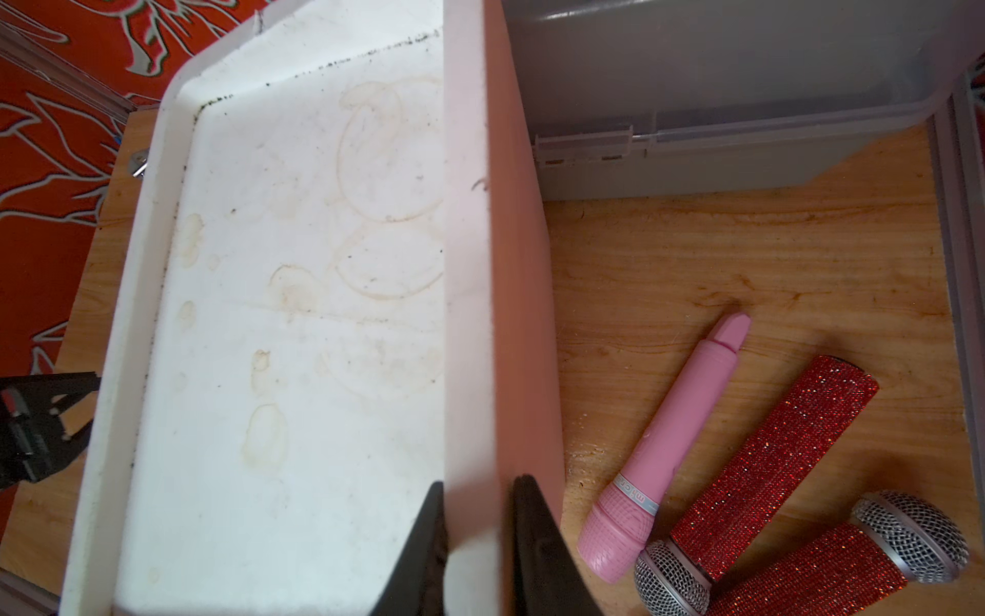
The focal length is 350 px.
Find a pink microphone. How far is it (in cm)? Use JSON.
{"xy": [624, 509], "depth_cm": 27.9}
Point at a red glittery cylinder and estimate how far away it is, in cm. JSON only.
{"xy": [832, 390], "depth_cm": 25.9}
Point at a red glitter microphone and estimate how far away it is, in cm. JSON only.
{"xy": [867, 550], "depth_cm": 23.9}
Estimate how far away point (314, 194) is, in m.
0.15
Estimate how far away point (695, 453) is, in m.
0.30
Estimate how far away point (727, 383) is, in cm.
29.1
